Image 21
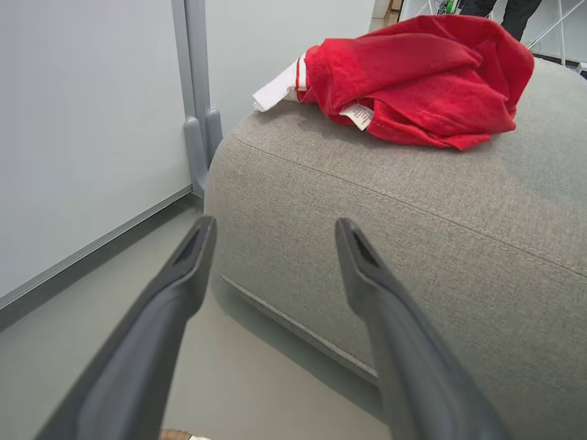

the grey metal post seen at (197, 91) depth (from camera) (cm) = 59.3
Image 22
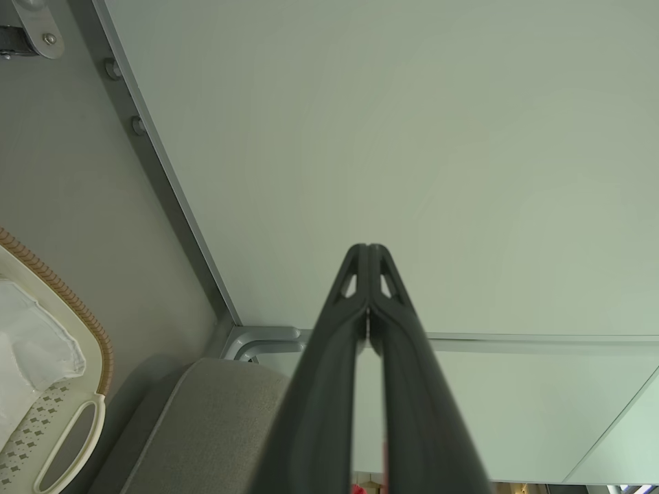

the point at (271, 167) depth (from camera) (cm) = 61.6
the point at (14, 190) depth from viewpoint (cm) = 46.3
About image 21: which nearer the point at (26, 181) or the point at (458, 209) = point at (458, 209)
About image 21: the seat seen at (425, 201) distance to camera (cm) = 27.8
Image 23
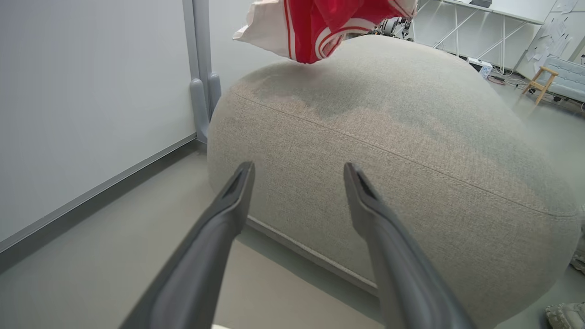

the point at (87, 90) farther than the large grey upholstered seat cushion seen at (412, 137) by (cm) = 9.5
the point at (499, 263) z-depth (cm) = 24.9
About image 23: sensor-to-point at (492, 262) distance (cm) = 25.1
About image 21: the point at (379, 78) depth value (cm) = 28.9
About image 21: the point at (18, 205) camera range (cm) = 38.2
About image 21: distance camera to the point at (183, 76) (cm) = 54.8
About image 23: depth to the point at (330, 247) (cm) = 35.2
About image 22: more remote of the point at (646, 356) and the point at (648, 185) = point at (646, 356)
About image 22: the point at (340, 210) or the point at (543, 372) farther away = point at (543, 372)
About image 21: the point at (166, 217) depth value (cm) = 70.2
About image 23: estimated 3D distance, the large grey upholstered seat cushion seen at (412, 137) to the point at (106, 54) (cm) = 52.0
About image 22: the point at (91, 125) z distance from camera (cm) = 57.7
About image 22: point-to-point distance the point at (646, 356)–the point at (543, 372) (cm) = 24.6
